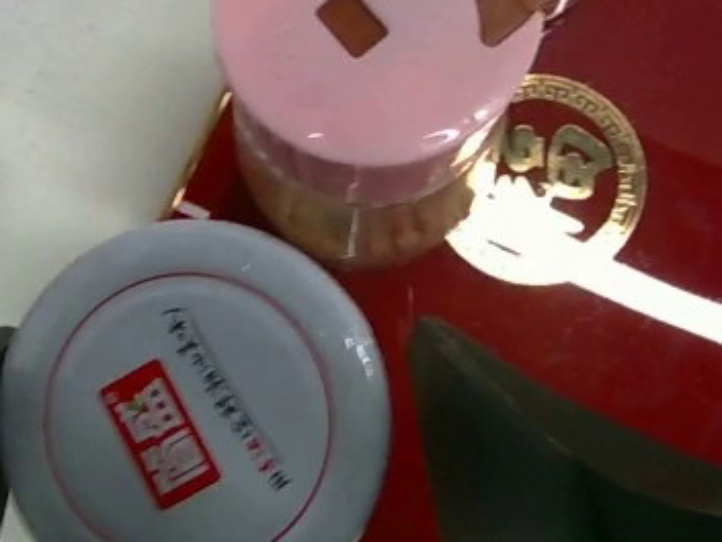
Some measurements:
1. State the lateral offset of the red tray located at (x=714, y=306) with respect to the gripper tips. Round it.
Right 0.12 m.
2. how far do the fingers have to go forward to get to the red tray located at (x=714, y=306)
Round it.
0.04 m.
